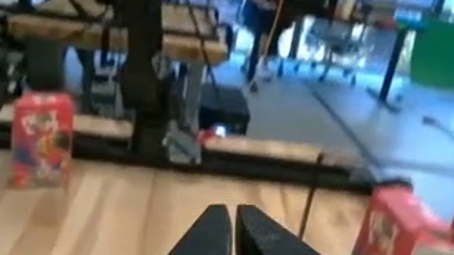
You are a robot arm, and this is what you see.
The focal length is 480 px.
How wide is the red box at <43, 109> where the fingers would close on it?
a. 12.8 cm
b. 7.3 cm
c. 2.4 cm
d. 4.2 cm
b
What's the depth of the red box at <43, 109> in this frame?
a. 34.3 cm
b. 60.1 cm
c. 184.4 cm
d. 105.3 cm
b
